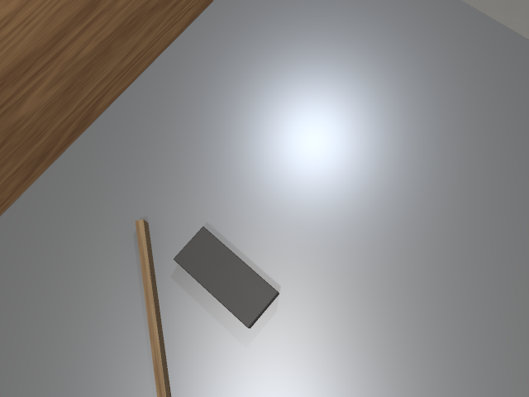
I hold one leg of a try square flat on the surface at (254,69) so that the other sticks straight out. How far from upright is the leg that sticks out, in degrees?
0
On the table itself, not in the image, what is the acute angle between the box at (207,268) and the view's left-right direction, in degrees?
41
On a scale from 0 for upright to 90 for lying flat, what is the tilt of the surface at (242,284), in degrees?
90
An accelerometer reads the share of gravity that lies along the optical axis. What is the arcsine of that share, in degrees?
73
